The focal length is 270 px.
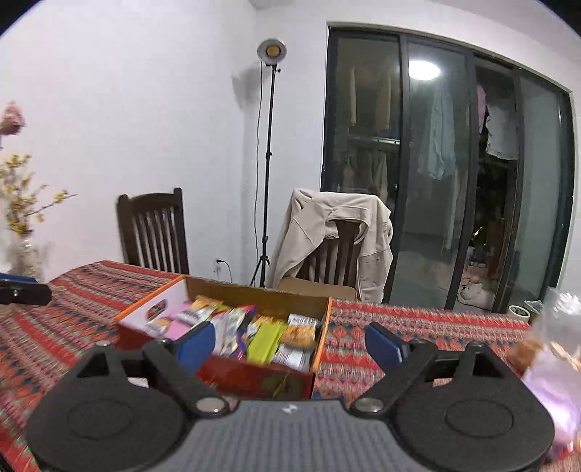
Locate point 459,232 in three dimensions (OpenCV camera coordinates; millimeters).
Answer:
(1293, -226, 1784)

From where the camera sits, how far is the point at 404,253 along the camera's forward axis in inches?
77.71

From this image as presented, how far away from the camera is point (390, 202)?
6.081 feet

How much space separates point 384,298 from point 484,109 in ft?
6.632

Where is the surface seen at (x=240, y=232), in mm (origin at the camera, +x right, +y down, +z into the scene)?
(-382, -226, 2006)

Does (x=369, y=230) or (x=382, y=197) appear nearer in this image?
(x=369, y=230)

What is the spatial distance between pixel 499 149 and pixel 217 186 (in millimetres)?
2640

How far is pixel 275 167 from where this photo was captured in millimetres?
1803

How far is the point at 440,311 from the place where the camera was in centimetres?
58.4

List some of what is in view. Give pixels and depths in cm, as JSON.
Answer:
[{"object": "orange cardboard box", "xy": [254, 376], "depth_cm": 30.6}]

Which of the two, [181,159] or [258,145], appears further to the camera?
[258,145]

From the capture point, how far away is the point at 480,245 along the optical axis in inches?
113.91

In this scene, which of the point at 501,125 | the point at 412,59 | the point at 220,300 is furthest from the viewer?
the point at 501,125

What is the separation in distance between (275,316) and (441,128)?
1.924 metres

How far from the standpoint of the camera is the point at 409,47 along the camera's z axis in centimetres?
140.9

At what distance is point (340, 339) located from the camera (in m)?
0.479

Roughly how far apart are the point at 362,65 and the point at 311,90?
0.486 meters

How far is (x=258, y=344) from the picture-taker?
410 millimetres
